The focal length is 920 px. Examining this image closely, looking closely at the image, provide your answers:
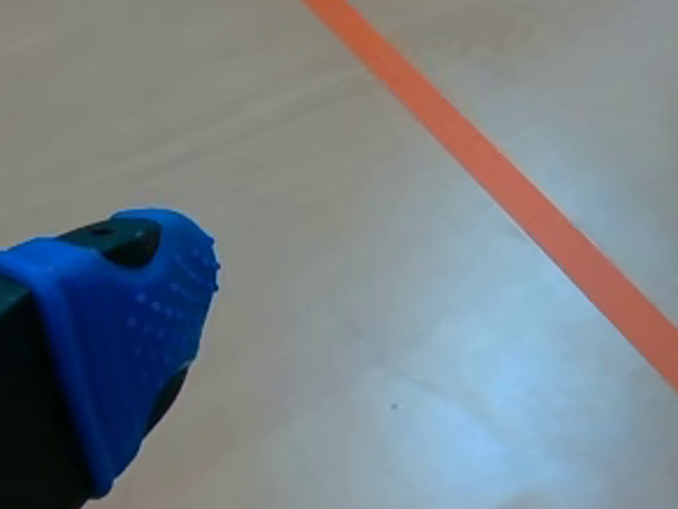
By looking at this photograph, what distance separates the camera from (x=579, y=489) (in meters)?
0.310

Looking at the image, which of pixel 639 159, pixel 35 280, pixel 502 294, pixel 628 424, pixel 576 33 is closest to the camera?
pixel 35 280

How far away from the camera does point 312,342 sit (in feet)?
1.184

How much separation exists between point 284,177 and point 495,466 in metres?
0.163

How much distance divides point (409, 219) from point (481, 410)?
94mm

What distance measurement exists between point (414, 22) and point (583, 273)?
175 mm

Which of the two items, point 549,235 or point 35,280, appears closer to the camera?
point 35,280

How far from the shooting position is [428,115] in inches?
16.76

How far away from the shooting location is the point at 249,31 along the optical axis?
47.6 centimetres

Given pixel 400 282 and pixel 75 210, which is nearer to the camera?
pixel 400 282

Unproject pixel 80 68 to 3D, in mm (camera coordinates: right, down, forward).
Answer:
(-125, -92, 475)

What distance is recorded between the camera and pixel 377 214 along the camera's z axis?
1.292ft

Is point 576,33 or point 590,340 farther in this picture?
point 576,33

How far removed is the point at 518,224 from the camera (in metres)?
0.381

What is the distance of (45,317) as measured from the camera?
9.0 cm

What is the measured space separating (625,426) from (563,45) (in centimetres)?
20.8

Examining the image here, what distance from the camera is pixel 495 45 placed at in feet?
1.474

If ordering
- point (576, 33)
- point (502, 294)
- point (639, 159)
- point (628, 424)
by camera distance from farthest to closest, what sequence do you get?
point (576, 33) → point (639, 159) → point (502, 294) → point (628, 424)

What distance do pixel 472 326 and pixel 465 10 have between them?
7.59 inches

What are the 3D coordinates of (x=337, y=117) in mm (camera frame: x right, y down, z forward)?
(0, -64, 432)

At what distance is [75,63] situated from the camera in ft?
1.563

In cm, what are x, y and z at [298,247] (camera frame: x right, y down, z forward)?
(-1.6, -0.3, 38.9)

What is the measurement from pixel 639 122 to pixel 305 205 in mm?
157
